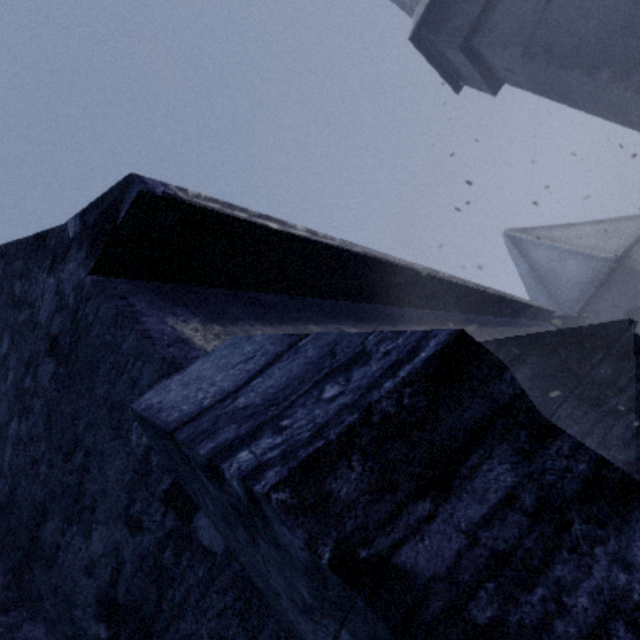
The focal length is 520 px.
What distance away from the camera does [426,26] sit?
55.6 ft

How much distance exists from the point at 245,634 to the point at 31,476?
2144mm

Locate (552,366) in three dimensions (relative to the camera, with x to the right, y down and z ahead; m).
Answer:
(2.29, 0.49, 5.63)

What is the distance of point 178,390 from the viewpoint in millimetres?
2305

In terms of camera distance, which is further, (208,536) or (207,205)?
(207,205)

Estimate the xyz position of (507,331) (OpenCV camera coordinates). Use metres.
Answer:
(3.25, 0.23, 9.84)

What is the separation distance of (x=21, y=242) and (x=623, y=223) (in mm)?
21907

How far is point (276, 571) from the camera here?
157 cm

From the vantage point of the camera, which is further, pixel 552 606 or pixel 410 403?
pixel 410 403

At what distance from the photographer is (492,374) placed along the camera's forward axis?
1.35 m

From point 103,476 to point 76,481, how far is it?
1.08 ft

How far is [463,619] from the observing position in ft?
3.43

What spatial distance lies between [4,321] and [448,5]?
1722 centimetres

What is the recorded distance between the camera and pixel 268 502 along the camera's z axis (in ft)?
3.61

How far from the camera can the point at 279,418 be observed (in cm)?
144

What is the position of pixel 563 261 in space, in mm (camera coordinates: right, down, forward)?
(9032, -2155, 21326)

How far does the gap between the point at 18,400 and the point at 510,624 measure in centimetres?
373

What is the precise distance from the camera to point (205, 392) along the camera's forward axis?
2055 mm

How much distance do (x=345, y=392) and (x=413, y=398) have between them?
19cm

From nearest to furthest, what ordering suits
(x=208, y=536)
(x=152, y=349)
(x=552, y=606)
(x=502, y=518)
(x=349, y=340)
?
(x=552, y=606)
(x=502, y=518)
(x=349, y=340)
(x=208, y=536)
(x=152, y=349)

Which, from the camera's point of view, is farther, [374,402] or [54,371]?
[54,371]

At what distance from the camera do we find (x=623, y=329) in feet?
17.5

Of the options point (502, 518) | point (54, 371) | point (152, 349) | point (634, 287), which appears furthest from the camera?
point (634, 287)
